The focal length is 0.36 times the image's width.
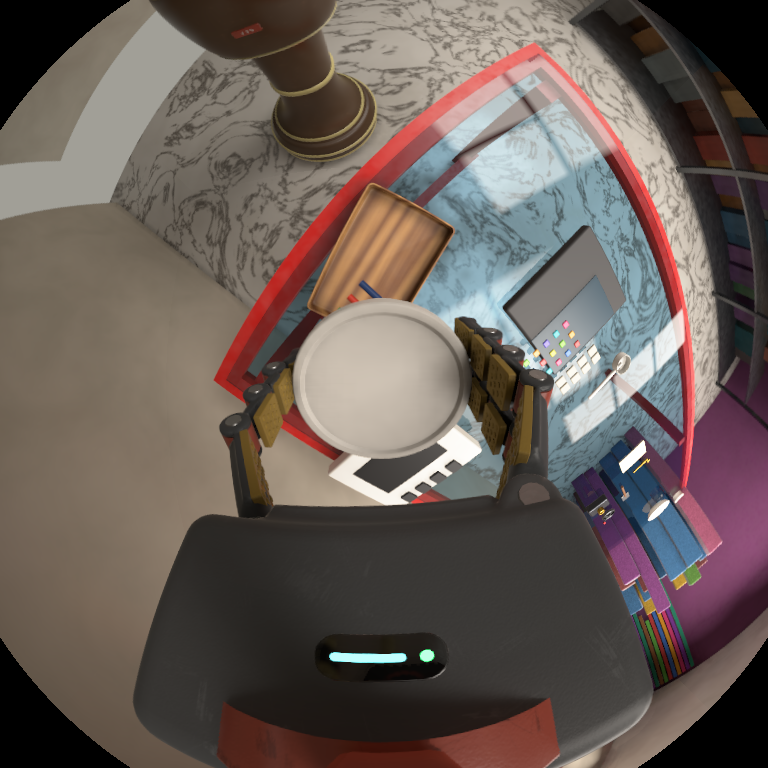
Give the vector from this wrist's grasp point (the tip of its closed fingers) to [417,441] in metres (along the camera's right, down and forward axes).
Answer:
(0.023, 0.050, 0.002)

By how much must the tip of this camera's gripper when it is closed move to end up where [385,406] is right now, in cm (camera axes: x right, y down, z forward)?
(0.3, 2.6, -1.2)

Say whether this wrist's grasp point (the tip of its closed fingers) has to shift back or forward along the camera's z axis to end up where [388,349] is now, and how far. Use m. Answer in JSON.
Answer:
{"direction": "back", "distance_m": 0.029}

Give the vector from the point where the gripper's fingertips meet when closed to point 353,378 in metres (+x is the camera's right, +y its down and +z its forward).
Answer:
(-0.014, 0.011, -0.021)

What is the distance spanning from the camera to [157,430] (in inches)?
25.25

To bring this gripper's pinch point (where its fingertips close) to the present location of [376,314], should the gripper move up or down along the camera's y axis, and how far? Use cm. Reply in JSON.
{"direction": "up", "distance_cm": 1.9}

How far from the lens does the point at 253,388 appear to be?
0.418 feet

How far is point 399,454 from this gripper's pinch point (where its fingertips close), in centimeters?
6.0

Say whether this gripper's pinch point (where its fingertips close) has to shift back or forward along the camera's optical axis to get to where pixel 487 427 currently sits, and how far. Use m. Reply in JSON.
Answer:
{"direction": "back", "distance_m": 0.040}

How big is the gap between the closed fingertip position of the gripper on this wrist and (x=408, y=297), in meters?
0.462

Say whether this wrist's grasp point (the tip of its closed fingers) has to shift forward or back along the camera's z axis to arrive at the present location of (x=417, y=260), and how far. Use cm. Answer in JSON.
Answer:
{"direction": "forward", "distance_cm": 38.3}

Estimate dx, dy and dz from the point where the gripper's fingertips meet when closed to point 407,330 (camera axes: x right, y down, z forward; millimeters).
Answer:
(13, -13, -34)

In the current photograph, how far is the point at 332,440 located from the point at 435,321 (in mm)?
93

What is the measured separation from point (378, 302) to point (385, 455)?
0.316ft

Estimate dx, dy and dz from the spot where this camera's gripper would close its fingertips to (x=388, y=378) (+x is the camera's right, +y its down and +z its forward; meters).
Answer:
(0.004, 0.011, -0.021)

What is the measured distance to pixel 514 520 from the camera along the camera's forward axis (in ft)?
0.147

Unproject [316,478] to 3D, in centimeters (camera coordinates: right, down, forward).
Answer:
(-26.3, 36.9, 101.9)

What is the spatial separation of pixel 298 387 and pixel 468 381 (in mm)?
93

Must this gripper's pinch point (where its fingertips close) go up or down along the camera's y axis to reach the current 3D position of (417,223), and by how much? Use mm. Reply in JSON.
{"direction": "up", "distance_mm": 322}

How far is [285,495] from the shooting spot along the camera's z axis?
858mm
